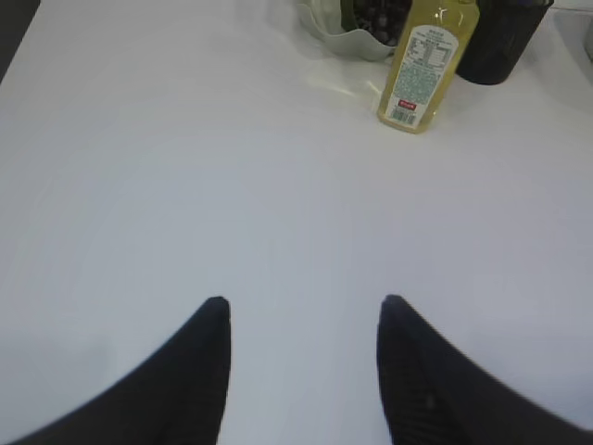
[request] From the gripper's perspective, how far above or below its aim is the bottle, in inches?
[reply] Roughly 1.6 in up.
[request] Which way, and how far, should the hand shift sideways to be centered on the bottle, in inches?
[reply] 4.6 in to the right, roughly.
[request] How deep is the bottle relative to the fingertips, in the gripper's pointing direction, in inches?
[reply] Roughly 13.9 in.
